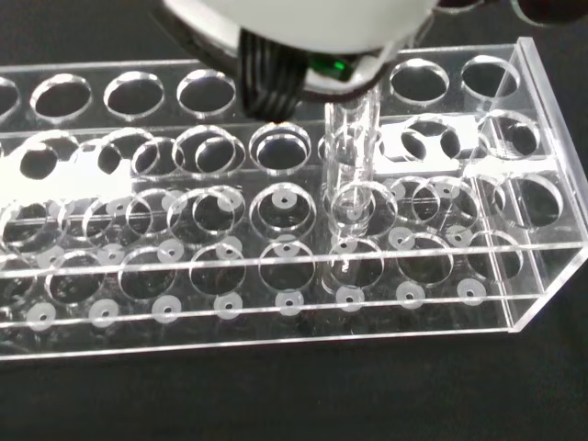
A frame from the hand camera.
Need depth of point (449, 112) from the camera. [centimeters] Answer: About 18.6cm.
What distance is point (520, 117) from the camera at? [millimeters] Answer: Around 183mm.
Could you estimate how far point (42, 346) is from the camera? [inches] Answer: It's 8.5in away.
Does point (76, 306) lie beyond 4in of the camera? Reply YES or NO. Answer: YES
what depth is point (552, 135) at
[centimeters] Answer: Somewhere near 17.3cm.
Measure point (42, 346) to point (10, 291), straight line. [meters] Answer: That's roughly 0.025m.
